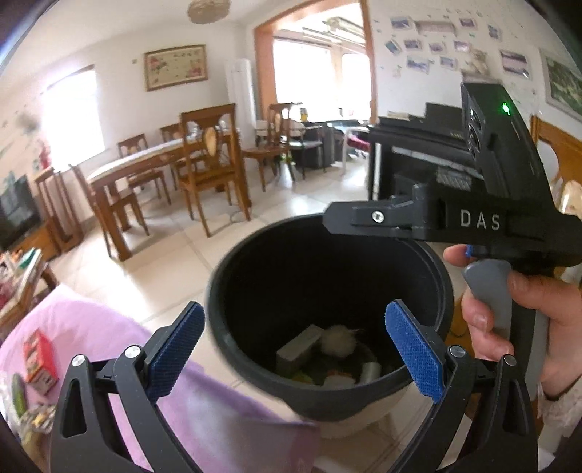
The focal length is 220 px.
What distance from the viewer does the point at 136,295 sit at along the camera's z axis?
1208mm

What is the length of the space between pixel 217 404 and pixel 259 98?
371.8cm

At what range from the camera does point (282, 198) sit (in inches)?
88.04

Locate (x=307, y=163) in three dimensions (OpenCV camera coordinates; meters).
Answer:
(0.220, -1.075, 2.850)

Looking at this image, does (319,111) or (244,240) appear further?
(319,111)

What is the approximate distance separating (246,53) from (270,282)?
3.95 metres

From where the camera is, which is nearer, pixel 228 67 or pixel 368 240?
pixel 368 240

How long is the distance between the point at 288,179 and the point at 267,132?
73.1cm

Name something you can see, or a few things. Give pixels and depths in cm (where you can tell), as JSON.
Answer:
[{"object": "small white roll", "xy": [369, 372]}, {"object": "small red box", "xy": [38, 356]}, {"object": "purple cloth", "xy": [91, 338]}, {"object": "white fluffy ball", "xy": [337, 340], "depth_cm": 36.8}, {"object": "black trash bin", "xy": [254, 367], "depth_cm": 14.4}]

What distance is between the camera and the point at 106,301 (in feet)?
3.77

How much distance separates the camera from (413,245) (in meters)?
0.26

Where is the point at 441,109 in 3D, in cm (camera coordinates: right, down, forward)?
(113.1, -100.7, 117.2)

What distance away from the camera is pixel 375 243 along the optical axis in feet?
1.01

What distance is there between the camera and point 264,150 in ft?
7.80

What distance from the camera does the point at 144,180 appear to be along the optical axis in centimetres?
215.9

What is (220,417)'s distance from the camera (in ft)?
0.40

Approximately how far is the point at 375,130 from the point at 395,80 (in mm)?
691
